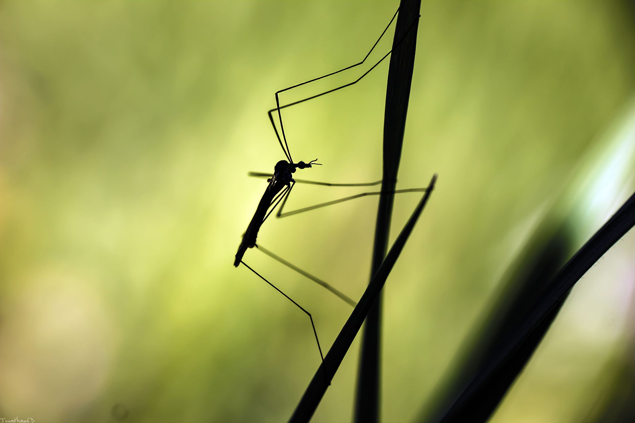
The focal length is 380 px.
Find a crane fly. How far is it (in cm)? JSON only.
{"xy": [287, 184], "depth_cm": 5.1}
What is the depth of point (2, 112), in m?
0.045
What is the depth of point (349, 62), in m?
0.044
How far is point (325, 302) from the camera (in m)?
0.047
